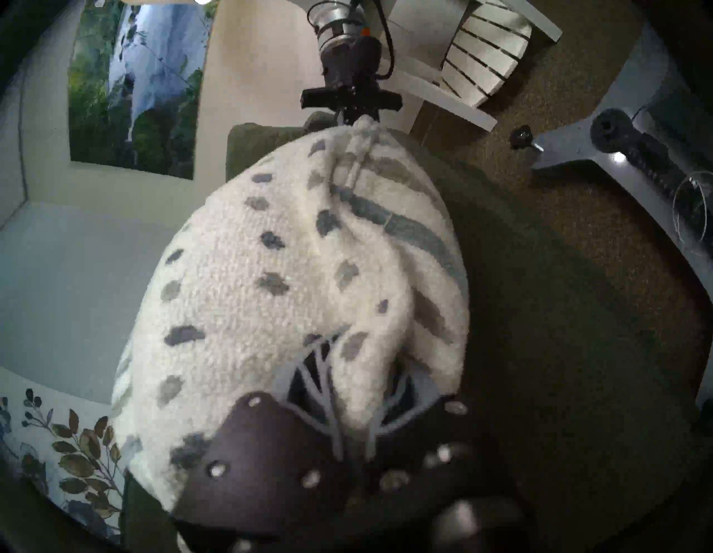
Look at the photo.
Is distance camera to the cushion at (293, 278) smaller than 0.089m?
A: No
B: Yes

A

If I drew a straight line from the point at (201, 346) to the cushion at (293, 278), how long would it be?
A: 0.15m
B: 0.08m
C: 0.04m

C

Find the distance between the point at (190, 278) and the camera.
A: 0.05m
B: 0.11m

B

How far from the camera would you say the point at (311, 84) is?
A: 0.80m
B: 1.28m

B

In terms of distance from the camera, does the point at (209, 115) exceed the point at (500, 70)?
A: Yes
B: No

A

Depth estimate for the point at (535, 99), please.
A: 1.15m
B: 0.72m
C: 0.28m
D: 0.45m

B

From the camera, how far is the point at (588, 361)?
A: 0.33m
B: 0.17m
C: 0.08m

B

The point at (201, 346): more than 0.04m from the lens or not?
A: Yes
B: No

A

